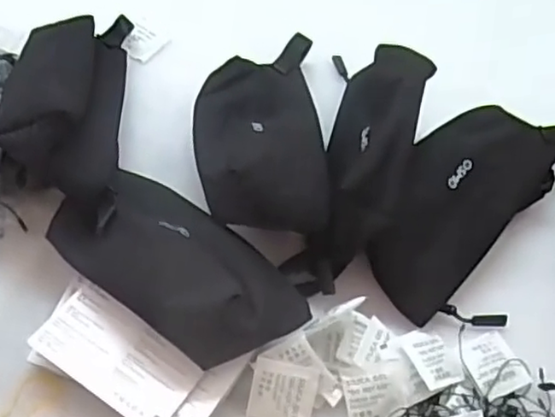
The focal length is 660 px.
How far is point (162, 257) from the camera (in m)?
0.408
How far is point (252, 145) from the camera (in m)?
0.483
